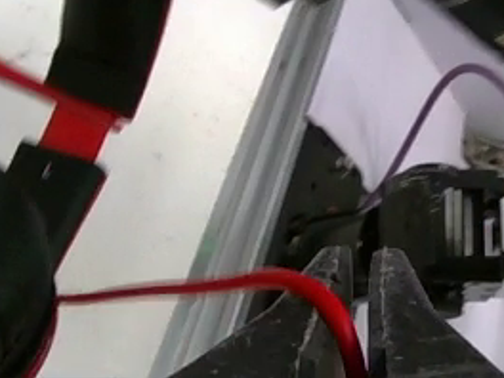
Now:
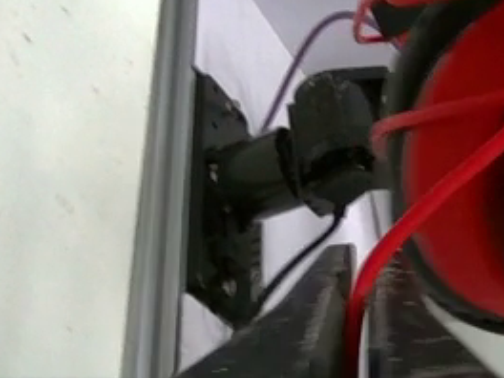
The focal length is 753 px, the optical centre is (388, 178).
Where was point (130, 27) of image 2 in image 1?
[228, 77]
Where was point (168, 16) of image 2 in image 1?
[294, 54]
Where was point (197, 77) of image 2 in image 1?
[307, 129]
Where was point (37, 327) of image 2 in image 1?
out of view
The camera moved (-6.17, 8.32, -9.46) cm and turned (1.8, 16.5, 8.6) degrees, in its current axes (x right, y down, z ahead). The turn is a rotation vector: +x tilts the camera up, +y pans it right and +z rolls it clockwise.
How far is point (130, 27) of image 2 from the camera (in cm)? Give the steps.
Same point in image 1: (228, 77)
Lens distortion: small
With the camera's turn undone = (228, 77) rotated by (-1.8, -16.5, -8.6) degrees = (-33, 136)
Parallax in x = -33 - 130 = -163 px
Pixels from centre = -33 - 388 = -421 px
Depth = (focal length · move right - pixels from centre · move ahead) / parallax = (753 · (-6.17) - (-421) · (-9.46)) / (-163) = (-4646.01 - 3982.66) / (-163) = -8628.67 / (-163) = 52.9 cm
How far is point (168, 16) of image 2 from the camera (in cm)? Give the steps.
Same point in image 1: (294, 54)
Lens distortion: small
With the camera's turn undone = (294, 54) rotated by (-1.8, -16.5, -8.6) degrees = (43, 103)
Parallax in x = 43 - 168 = -125 px
Pixels from centre = 43 - 388 = -345 px
Depth = (focal length · move right - pixels from centre · move ahead) / parallax = (753 · (-6.17) - (-345) · (-9.46)) / (-125) = (-4646.01 - 3263.7) / (-125) = -7909.71 / (-125) = 63.3 cm
